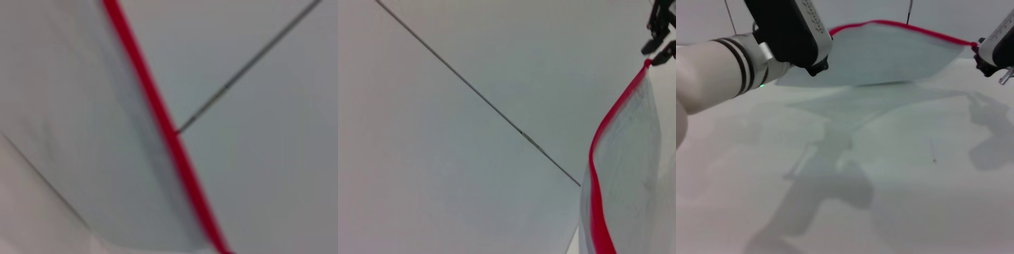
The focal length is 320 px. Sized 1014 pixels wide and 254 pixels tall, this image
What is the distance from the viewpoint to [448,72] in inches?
15.28

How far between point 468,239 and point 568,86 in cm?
26.7

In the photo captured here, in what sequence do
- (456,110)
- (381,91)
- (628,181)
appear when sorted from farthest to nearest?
(628,181) → (456,110) → (381,91)

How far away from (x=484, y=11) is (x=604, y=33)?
0.23m

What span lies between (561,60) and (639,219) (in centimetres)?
25.3

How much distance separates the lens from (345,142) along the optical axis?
1.048 ft

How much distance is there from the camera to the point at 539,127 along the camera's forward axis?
46.5cm

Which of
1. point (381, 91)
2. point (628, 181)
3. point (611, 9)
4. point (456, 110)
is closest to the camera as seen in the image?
point (381, 91)

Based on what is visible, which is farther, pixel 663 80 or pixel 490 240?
pixel 663 80

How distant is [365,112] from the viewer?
1.089 feet

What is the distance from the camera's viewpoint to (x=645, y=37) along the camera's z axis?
617mm

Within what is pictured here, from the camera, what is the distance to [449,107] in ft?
1.27

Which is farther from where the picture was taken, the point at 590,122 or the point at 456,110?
the point at 590,122

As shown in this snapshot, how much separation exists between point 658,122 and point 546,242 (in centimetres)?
26.2

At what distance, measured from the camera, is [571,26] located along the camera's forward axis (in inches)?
19.81

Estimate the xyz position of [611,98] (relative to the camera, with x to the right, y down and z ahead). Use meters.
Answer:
(0.186, -0.051, 0.557)

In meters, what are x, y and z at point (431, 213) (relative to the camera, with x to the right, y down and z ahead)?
(-0.083, 0.097, 0.370)

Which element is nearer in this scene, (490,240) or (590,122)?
(490,240)

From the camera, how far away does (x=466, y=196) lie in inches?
15.60

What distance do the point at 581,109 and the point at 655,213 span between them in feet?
0.60

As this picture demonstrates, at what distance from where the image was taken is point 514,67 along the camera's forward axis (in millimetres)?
441

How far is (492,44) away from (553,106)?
131 mm

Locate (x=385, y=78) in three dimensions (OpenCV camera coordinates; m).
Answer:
(-0.125, -0.054, 0.346)
